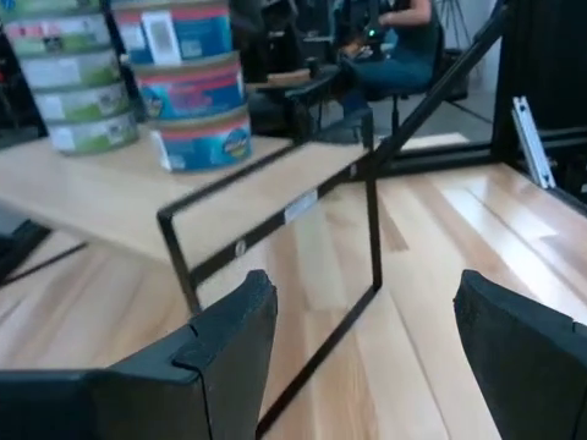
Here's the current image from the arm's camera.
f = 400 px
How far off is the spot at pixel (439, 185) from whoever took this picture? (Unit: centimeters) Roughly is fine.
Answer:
Roughly 60 centimeters from the viewpoint.
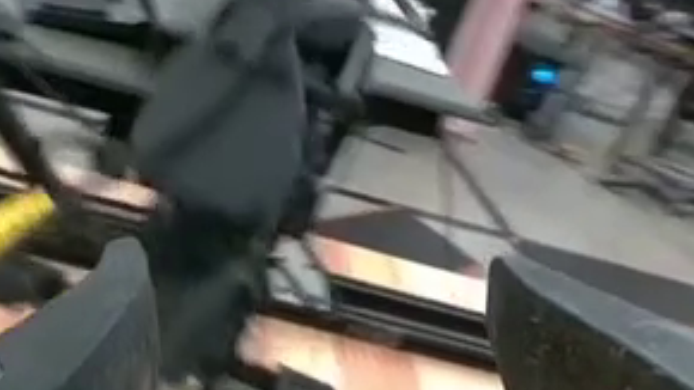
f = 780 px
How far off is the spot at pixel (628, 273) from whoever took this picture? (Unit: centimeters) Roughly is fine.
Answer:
Roughly 366 centimeters from the viewpoint.
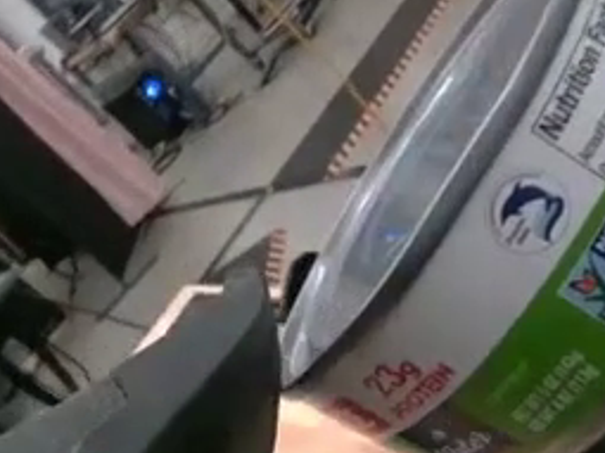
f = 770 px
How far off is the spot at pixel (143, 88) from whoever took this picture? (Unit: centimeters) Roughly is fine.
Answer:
Roughly 532 centimeters from the viewpoint.
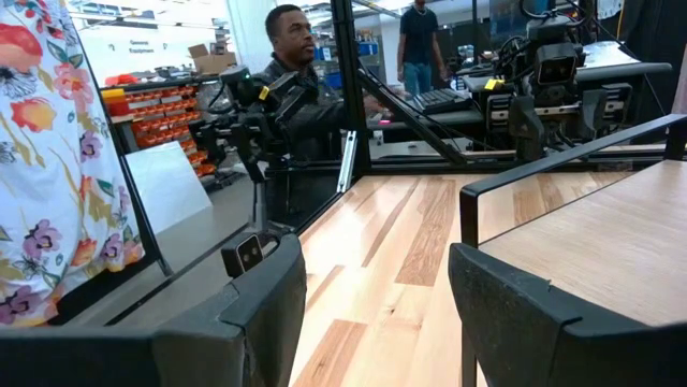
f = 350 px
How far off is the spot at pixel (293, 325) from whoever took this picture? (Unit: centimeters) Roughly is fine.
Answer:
Roughly 9 centimeters from the viewpoint.
